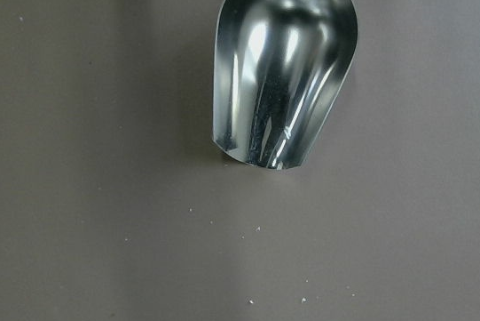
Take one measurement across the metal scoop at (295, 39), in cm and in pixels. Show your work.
Actual size ≈ 9.6 cm
Edge pixels: (215, 31), (356, 46)
Size in pixels = √((356 - 215)² + (46 - 31)²) = 142 px
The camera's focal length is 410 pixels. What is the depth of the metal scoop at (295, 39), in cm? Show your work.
Distance = focal length · actual size / size in pixels = 410 · 9.6 / 142 = 27.7 cm
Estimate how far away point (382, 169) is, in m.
0.32
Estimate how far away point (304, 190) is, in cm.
31.5
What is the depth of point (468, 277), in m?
0.31
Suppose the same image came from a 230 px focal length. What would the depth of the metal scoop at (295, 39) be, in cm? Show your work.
Distance = focal length · actual size / size in pixels = 230 · 9.6 / 142 = 15.5 cm
